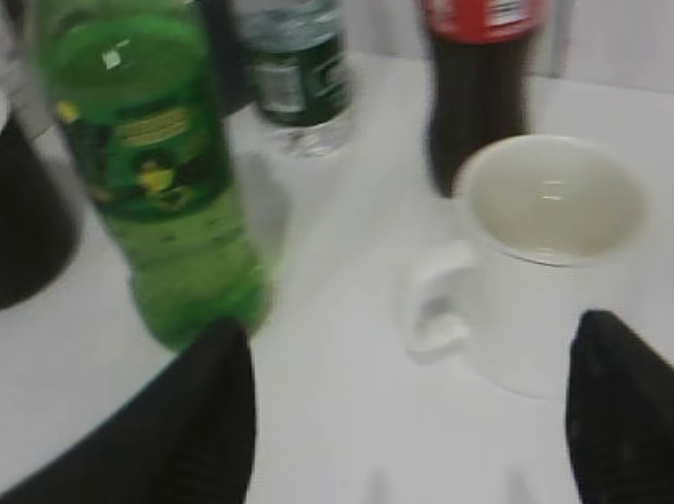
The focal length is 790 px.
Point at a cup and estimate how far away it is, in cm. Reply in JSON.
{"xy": [552, 208], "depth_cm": 36.6}
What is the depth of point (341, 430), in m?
0.33
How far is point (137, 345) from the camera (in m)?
0.36
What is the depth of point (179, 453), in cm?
8.6
